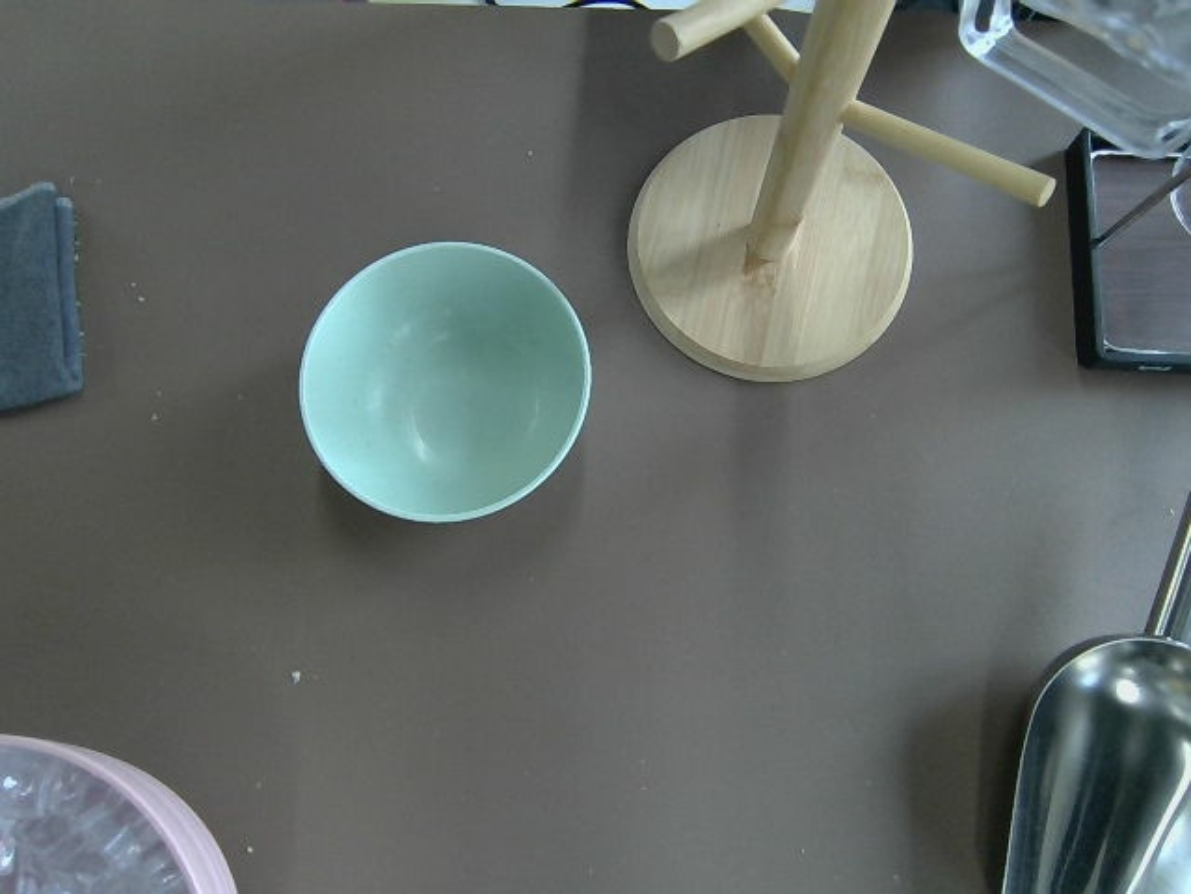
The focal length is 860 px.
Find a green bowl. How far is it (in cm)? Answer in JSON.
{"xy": [443, 380], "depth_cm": 44.4}
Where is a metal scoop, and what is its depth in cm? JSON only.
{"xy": [1102, 801], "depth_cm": 37.8}
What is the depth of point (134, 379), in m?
0.461
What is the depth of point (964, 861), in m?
0.397
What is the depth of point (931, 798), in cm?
40.3
